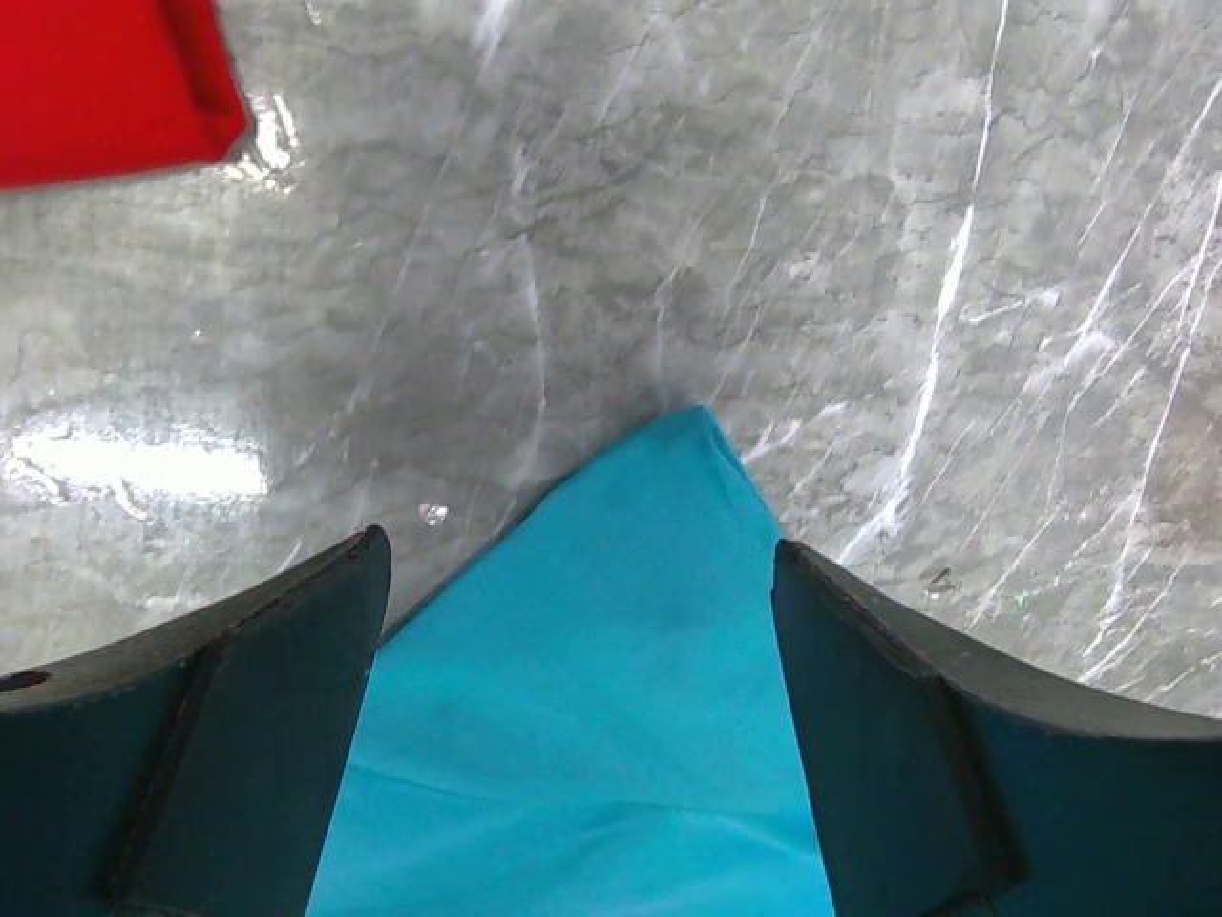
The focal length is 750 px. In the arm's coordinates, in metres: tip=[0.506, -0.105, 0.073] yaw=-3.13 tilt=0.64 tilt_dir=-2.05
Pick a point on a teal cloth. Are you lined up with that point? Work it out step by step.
Teal cloth: at (575, 749)
Spot straight below the gripper: (519, 465)
Offset right in the picture ~ 0.015 m
Offset up in the picture ~ -0.095 m
Picture right, in the arm's axes = (cos(yaw), sin(yaw)) = (cos(-3.13), sin(-3.13)) = (-1.000, -0.012)
Picture up, in the arm's axes = (-sin(yaw), cos(yaw)) = (0.012, -1.000)
Move = offset right * picture right + offset up * picture up = 0.015 * (-1.000, -0.012) + (-0.095) * (0.012, -1.000) = (-0.016, 0.095) m
Target = tip + move = (0.506, -0.105) + (-0.016, 0.095) = (0.490, -0.010) m
Distance to move = sqrt((-0.016)**2 + 0.095**2) = 0.096 m
Lined up (within 0.02 m)? 0.096 >= 0.02, so no
